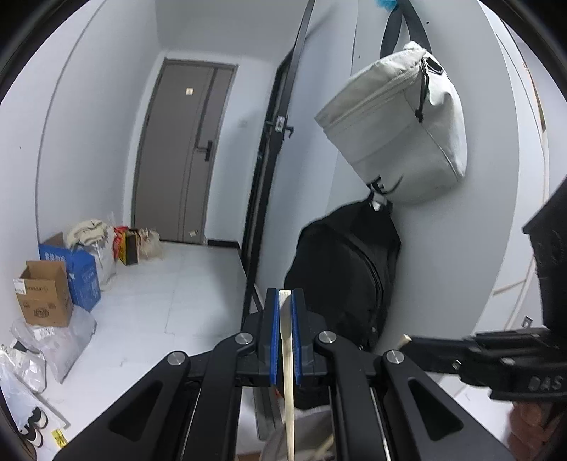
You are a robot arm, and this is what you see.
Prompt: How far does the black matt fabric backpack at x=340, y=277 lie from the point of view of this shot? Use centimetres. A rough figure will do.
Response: It's roughly 34 centimetres from the lens.

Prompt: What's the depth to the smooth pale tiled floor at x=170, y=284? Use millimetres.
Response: About 1348 millimetres.

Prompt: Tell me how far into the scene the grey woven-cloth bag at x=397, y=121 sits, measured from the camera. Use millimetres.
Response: Approximately 213 millimetres.

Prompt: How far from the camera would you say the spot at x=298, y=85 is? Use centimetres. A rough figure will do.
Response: The depth is 103 centimetres.

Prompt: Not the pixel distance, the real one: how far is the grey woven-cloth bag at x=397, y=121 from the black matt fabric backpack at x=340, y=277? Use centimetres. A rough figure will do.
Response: 25 centimetres or so.

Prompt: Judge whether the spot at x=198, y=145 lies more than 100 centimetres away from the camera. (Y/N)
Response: Y

